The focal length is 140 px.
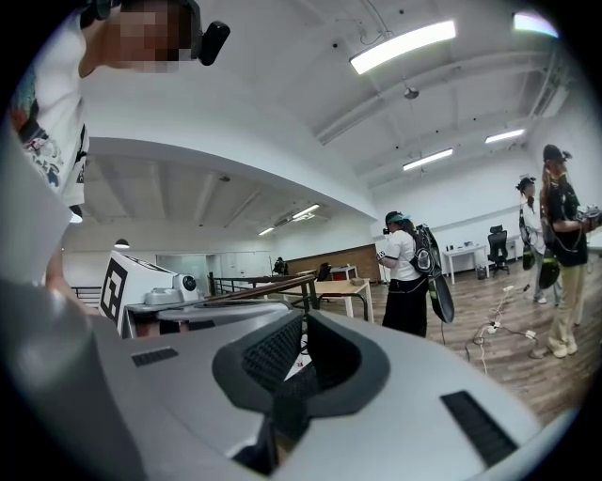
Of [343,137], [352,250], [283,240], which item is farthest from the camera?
[283,240]

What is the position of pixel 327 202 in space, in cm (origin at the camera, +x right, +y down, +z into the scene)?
(43.4, -68.6, 247.6)

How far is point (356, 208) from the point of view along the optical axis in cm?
302.7

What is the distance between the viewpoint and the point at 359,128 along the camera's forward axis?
7.543ft

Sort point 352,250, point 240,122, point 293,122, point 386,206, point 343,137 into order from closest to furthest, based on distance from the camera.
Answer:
point 240,122 < point 293,122 < point 343,137 < point 386,206 < point 352,250

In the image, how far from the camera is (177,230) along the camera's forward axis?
16.017ft

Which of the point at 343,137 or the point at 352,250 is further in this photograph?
the point at 352,250

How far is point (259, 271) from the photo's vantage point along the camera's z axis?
5944mm

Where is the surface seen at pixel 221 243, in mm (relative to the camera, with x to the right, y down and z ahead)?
(-3808, 156, 6010)

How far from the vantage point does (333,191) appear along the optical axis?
237.5cm

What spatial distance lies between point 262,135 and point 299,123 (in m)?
1.123

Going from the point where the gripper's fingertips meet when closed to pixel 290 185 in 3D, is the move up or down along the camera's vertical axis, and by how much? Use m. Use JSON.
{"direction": "up", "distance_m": 0.758}

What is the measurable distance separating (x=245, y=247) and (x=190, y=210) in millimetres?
2732

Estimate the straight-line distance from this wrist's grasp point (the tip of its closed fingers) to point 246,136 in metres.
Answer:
1.744

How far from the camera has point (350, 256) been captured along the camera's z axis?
5.223 meters

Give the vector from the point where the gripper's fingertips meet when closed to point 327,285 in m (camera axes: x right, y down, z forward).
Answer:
(0.407, 0.692, 2.163)

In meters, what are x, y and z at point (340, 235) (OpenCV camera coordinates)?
(1.465, -0.200, 5.446)

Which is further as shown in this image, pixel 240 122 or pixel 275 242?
pixel 275 242

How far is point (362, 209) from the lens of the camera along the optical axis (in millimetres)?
3350

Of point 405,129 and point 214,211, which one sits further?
point 214,211

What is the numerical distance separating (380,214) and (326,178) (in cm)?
305.9

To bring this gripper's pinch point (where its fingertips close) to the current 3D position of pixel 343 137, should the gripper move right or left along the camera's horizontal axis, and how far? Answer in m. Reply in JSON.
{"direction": "right", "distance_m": 0.853}

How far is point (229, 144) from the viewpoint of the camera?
109.3 cm

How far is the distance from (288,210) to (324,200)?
3.488 metres

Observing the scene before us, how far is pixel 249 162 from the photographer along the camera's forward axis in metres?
1.241

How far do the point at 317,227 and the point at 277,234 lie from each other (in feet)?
6.133

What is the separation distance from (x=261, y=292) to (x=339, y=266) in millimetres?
4729
